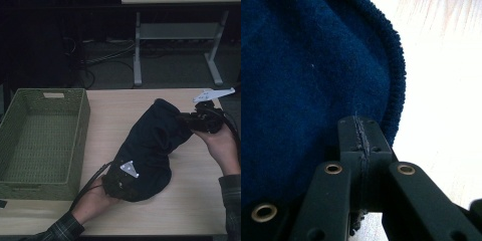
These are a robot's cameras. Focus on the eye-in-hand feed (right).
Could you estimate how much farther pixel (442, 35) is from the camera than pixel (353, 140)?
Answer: ~7.7 cm.
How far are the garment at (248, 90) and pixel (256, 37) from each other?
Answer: ~2.7 cm.
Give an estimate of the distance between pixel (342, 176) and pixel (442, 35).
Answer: ~13.5 cm.
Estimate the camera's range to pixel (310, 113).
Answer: ~9.7 cm.
